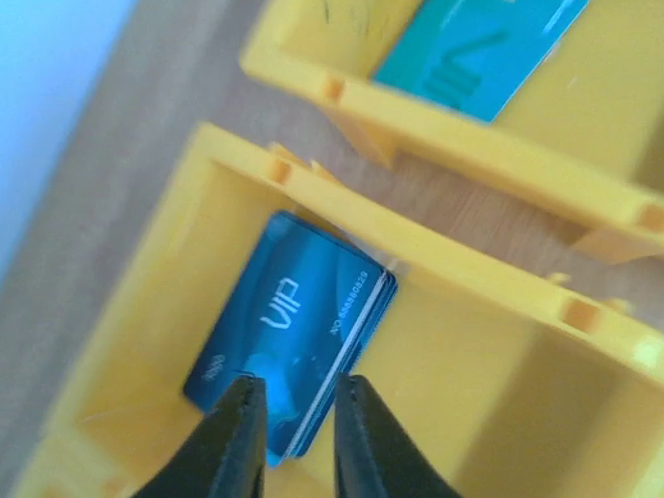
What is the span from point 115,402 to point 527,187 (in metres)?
0.158

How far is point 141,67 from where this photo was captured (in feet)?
0.875

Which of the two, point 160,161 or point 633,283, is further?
point 160,161

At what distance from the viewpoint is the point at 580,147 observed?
19.6 centimetres

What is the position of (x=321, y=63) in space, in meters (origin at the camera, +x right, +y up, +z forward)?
(-0.004, 0.068, 0.180)

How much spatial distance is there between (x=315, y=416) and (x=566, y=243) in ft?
0.386

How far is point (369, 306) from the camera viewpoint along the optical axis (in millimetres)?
200

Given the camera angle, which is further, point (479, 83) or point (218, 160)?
point (479, 83)

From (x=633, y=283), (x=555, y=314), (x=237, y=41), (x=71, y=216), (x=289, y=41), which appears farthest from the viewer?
(x=71, y=216)

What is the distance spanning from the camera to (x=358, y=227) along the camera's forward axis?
0.143m

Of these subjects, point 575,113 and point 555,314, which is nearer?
point 555,314

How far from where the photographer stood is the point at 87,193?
26.8 cm

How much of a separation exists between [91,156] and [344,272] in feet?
0.550

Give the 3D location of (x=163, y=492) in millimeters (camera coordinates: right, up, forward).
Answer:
(-19, -28, 57)

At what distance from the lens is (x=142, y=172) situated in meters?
0.259

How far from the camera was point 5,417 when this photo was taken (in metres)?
0.270

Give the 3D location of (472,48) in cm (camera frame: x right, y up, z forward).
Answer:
(5.8, 8.3, 20.7)

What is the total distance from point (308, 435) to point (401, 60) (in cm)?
16.2

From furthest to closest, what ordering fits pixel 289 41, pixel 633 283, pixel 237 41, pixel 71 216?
1. pixel 71 216
2. pixel 237 41
3. pixel 633 283
4. pixel 289 41

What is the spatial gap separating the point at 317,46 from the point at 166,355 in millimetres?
132

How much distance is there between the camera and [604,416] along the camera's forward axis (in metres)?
0.175

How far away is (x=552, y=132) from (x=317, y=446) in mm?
159

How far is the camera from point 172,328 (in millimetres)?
196
